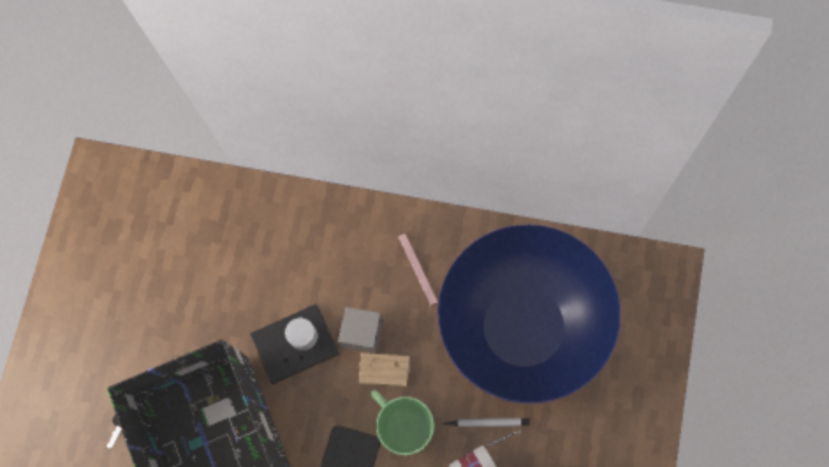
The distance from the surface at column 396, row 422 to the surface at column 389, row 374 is 6.6 cm.
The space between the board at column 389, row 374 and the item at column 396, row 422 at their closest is 1.7 cm.
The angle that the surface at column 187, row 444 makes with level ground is 0 deg.
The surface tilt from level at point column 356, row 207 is 0 deg.
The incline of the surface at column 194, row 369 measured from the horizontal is 89 deg.
